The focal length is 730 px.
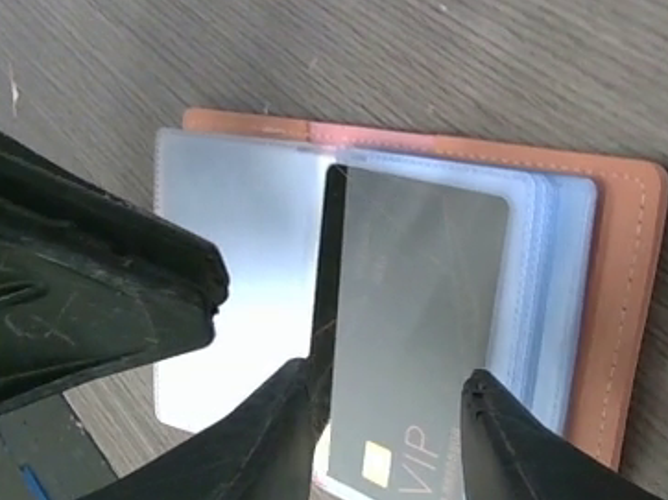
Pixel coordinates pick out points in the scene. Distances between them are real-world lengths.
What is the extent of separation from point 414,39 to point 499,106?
1.19 inches

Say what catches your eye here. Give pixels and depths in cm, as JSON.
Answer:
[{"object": "grey credit card", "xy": [416, 321], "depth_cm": 16.6}, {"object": "card holder", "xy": [628, 303], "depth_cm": 14.2}]

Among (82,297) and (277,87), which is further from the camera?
(277,87)

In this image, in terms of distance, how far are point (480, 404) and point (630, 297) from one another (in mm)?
48

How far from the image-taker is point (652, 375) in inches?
5.63

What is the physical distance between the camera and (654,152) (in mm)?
140

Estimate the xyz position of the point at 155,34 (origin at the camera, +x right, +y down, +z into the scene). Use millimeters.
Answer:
(-60, -73, 255)

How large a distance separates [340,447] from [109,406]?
0.146m

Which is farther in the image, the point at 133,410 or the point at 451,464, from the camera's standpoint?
the point at 133,410

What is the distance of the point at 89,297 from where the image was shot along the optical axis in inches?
6.11

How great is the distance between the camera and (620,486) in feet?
0.262

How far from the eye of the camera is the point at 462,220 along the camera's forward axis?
15.5 cm

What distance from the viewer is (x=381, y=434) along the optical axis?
178mm

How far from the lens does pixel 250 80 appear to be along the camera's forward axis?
223 millimetres

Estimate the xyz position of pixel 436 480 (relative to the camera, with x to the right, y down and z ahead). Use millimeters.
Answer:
(24, 55, 168)

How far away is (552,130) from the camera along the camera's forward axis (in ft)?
0.509

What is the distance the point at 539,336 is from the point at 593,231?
0.024 m

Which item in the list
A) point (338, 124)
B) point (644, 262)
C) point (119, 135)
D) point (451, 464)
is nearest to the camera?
point (644, 262)
